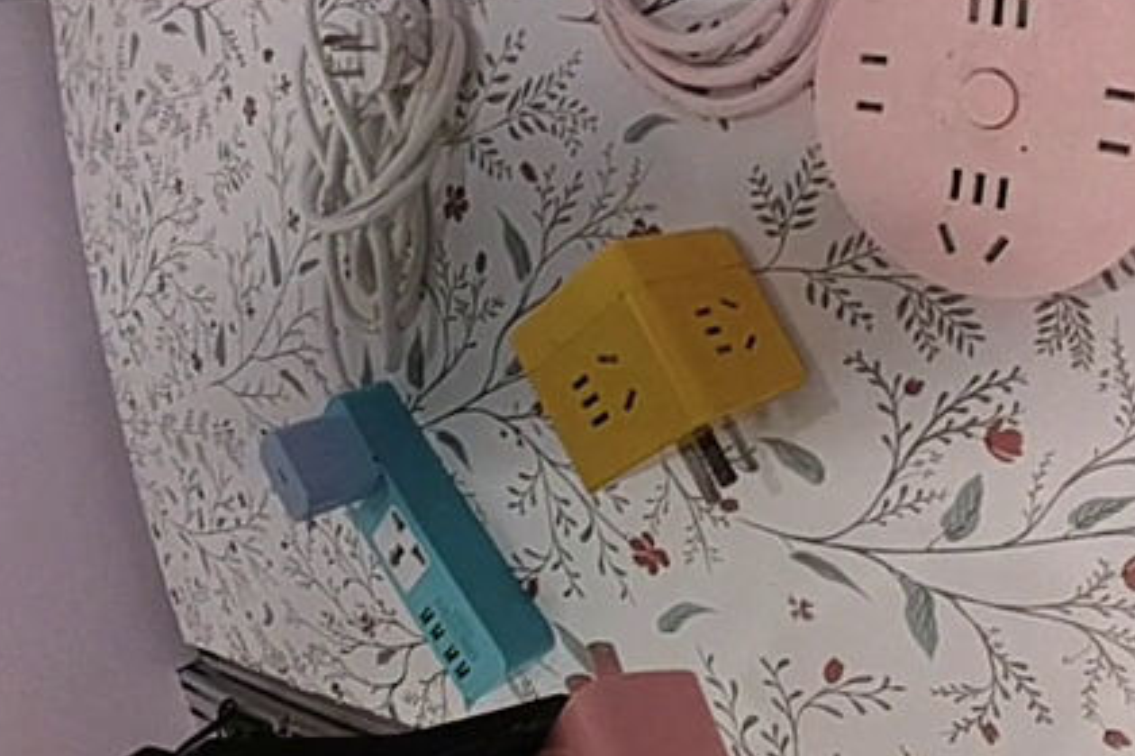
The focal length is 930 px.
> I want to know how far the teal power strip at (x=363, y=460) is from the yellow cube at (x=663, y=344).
21.0 cm
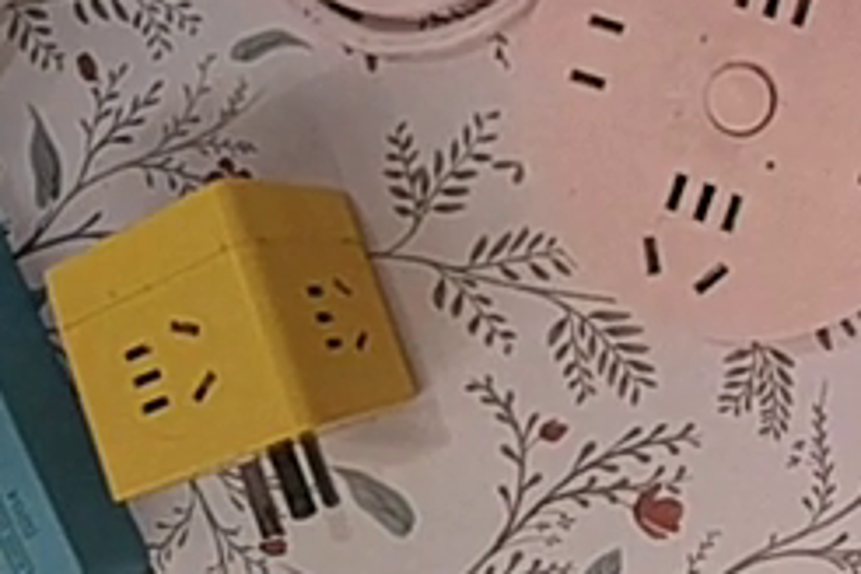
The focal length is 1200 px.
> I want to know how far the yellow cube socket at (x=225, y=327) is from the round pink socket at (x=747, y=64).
12.4 cm
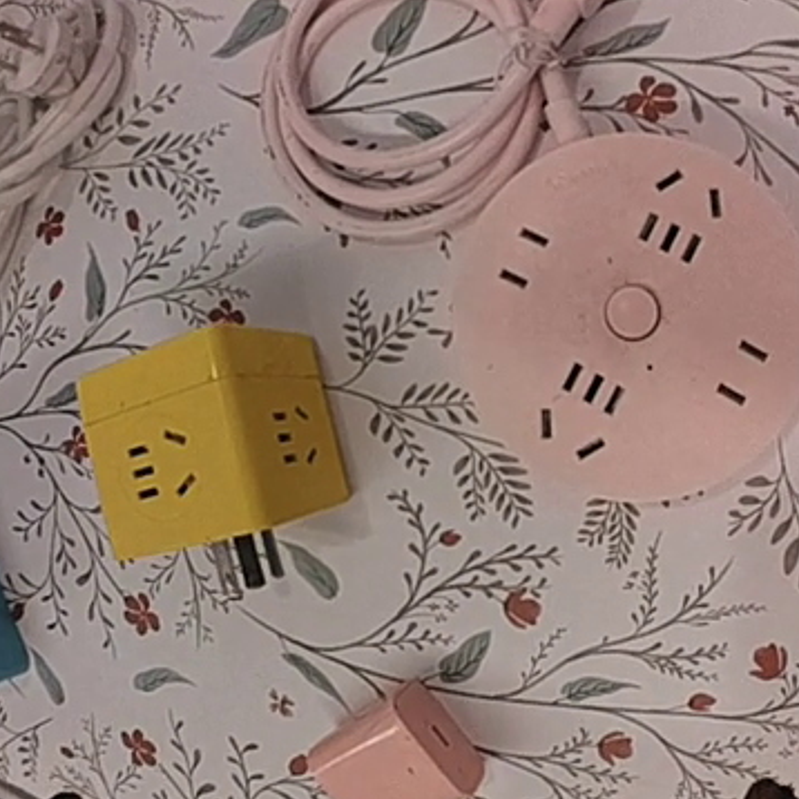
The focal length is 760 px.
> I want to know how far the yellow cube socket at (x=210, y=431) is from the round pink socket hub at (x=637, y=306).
11.8 cm
